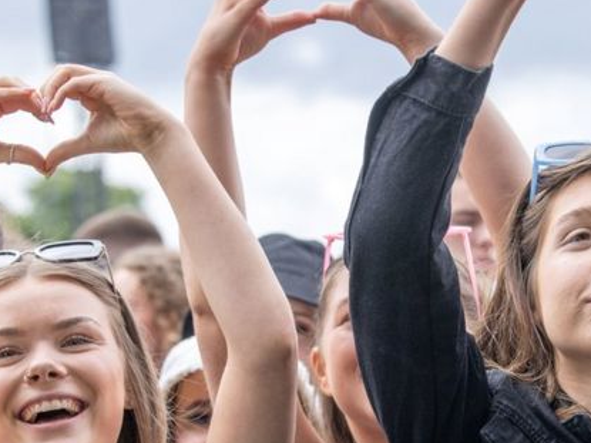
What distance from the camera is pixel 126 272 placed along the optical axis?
19.2 feet

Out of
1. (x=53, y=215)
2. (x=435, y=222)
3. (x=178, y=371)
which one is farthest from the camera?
(x=53, y=215)

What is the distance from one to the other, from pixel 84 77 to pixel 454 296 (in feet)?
2.66

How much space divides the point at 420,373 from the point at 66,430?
2.35 feet

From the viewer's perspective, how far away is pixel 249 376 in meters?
2.89

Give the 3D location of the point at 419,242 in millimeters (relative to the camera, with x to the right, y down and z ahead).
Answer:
(206, 36, 2683)

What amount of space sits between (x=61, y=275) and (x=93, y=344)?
193 mm

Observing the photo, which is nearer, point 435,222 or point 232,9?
point 435,222

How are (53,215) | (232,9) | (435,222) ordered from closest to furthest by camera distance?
(435,222), (232,9), (53,215)

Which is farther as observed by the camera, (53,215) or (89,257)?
(53,215)

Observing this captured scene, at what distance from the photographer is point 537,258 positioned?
297cm

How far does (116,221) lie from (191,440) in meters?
3.92

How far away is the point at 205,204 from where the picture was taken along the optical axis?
297 centimetres

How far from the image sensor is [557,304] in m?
2.81

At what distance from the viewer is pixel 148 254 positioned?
5.97 m

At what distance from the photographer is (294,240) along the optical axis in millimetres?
4651

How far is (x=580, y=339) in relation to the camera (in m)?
2.77

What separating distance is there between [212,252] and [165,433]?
1.93 ft

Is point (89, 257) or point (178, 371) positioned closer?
point (89, 257)

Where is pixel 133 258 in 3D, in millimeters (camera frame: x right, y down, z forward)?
(-594, 136, 5963)

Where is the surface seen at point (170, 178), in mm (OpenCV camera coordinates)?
(-231, -79, 2994)

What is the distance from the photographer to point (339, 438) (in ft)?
12.9

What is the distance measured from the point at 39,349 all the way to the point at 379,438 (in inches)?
31.9
